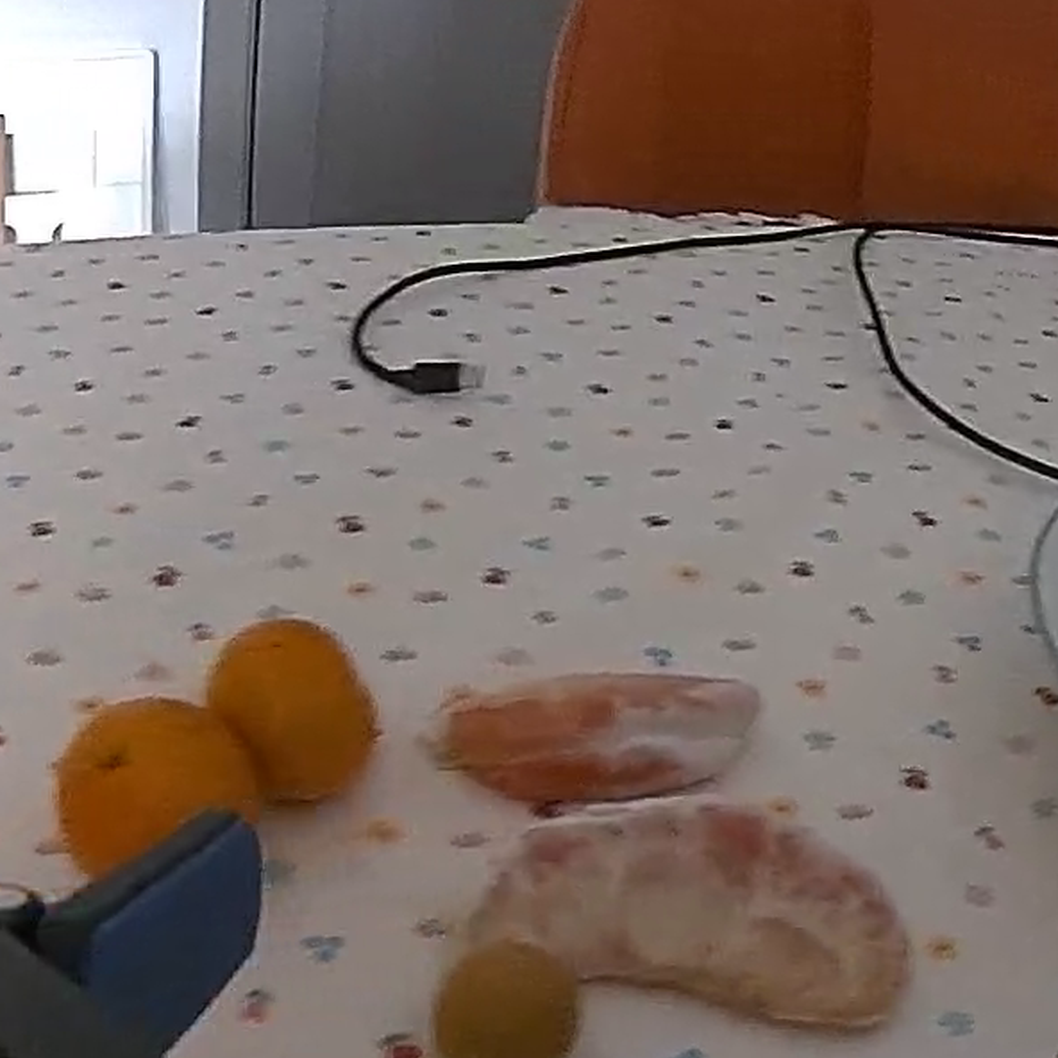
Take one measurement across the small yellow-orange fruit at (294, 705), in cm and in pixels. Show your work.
Real size: about 3.9 cm
Endpoints: (244, 629), (348, 785)
Size in pixels = sqrt((348 - 244)^2 + (785 - 629)^2) = 187 px
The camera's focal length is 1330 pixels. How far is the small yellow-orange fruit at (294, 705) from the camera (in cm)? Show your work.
Distance from the camera = focal length * real size / size in pixels = 1330 * 3.9 / 187 = 27.7 cm
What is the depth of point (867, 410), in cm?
47.2
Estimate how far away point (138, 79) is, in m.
1.556
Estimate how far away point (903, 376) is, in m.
0.480
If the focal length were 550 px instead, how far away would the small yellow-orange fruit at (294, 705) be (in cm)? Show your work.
Distance from the camera = focal length * real size / size in pixels = 550 * 3.9 / 187 = 11.5 cm
